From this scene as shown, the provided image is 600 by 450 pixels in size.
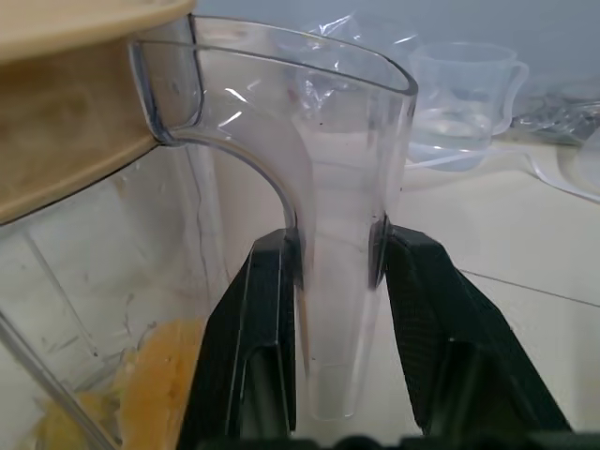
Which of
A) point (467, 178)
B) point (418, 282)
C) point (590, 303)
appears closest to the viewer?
point (418, 282)

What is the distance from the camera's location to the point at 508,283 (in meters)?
0.266

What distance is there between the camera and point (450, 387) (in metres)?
0.064

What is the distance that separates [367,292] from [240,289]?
0.041m

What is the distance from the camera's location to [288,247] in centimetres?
8.2

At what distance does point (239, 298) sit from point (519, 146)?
0.430 m

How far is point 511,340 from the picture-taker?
6.2 cm

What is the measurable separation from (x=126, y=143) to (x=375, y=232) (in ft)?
0.198

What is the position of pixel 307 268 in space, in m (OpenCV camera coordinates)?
(0.003, 0.011, 0.090)

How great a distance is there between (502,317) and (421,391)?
0.020m

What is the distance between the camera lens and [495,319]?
2.52 inches

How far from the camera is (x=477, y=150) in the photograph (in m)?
0.367

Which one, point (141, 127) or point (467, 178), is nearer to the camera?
point (141, 127)

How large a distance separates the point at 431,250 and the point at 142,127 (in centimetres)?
6.7

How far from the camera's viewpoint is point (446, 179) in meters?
0.369

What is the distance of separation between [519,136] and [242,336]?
1.432ft

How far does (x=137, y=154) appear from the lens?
0.081 meters

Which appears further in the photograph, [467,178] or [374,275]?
[467,178]

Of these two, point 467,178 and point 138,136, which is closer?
point 138,136

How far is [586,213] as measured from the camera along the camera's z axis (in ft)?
1.074

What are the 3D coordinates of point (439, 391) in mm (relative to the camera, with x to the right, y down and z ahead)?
(26, 30, 65)

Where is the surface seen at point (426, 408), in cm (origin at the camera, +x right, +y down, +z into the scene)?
(2.5, 3.5, 6.9)

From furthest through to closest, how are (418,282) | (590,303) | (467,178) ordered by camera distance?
(467,178)
(590,303)
(418,282)
